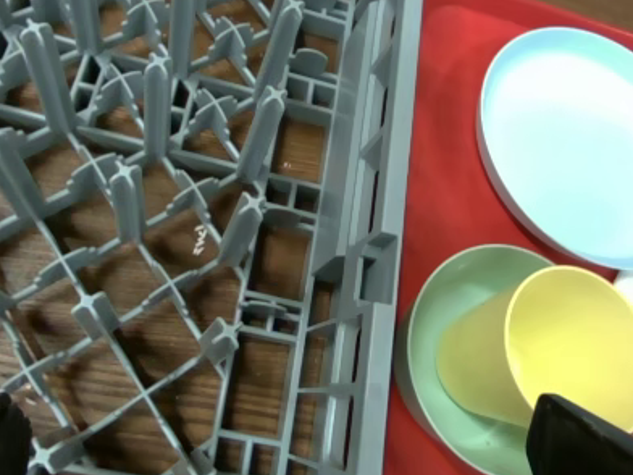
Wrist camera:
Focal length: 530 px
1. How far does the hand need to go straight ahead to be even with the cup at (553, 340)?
15.1 centimetres
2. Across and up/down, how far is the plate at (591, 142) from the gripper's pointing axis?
Right 22.8 centimetres and down 3.4 centimetres
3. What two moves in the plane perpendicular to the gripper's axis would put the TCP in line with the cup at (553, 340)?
Right 14.4 centimetres and down 9.7 centimetres
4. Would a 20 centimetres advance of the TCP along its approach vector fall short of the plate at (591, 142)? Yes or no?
Yes
